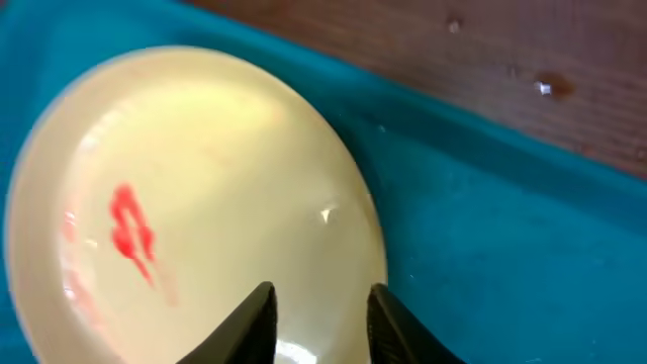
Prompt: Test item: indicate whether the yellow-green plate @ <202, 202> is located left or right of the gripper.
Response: left

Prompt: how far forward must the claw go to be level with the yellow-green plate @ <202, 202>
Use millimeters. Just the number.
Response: 63

